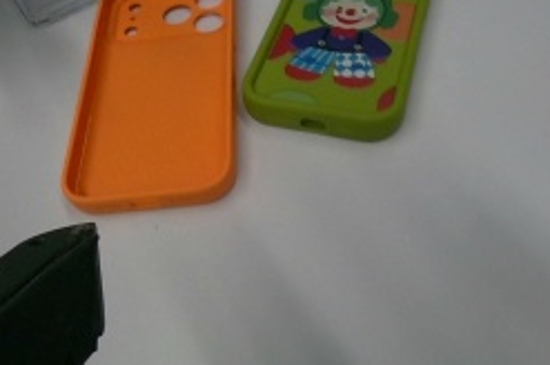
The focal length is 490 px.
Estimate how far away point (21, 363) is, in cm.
6.4
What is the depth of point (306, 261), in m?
0.189
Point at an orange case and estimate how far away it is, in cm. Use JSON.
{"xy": [150, 148], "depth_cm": 22.5}
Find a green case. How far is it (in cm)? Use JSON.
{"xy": [328, 79], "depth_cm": 22.4}
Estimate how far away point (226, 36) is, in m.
0.259
